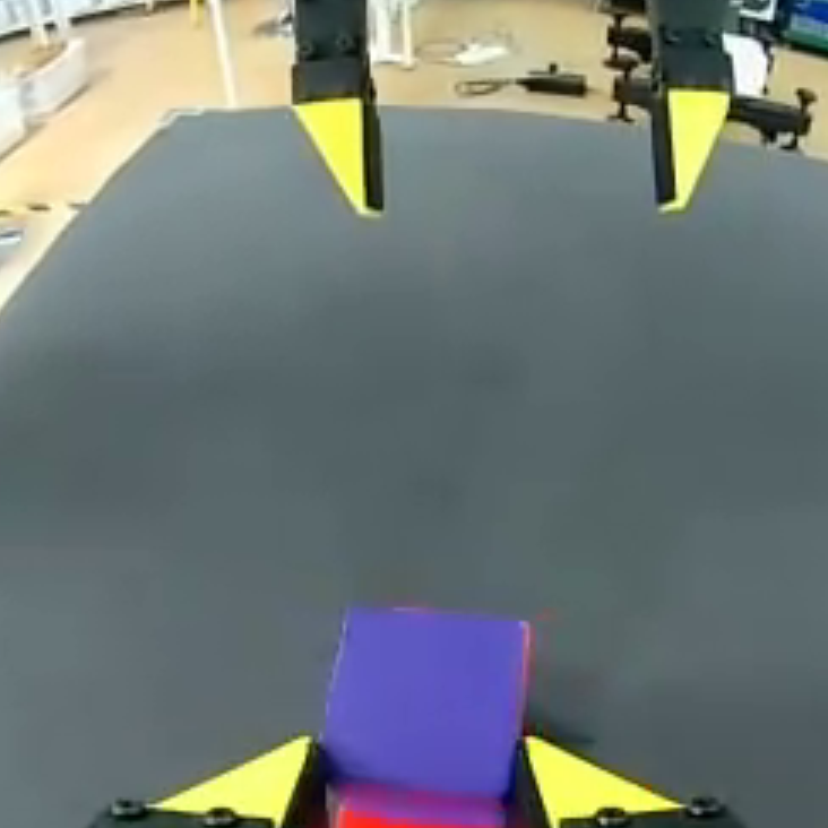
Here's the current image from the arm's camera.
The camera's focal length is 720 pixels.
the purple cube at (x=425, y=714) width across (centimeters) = 3.0
